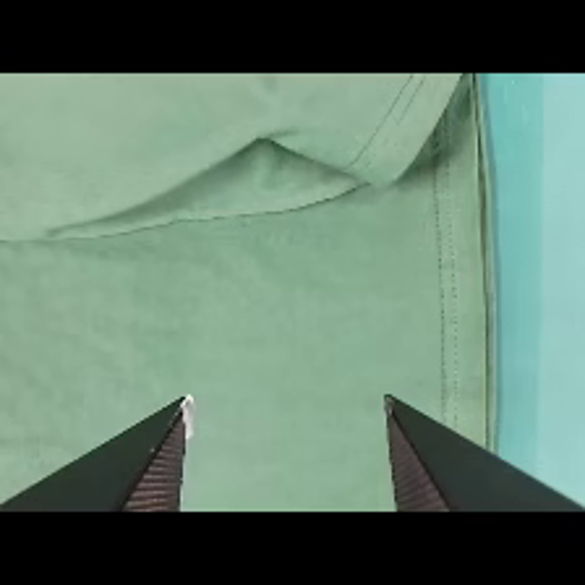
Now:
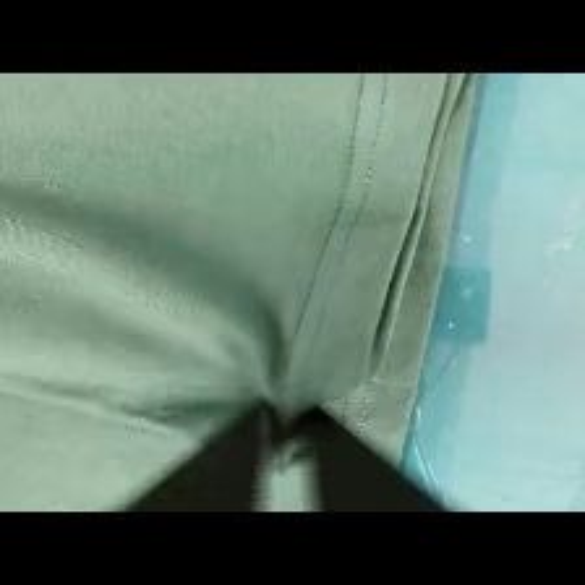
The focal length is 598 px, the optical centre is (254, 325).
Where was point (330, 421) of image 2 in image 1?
on the gripper
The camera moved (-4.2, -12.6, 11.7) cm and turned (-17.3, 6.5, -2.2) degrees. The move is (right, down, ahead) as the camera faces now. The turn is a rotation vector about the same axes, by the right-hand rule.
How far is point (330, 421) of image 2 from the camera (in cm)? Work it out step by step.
Match in image 1: it moves with the camera, so can't triangulate
Depth by eye ≈ 15.1 cm
